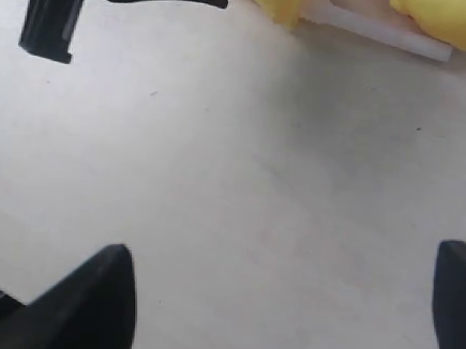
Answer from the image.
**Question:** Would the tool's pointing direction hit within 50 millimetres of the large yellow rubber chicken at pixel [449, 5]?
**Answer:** no

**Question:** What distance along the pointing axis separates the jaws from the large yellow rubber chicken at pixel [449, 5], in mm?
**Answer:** around 190 millimetres

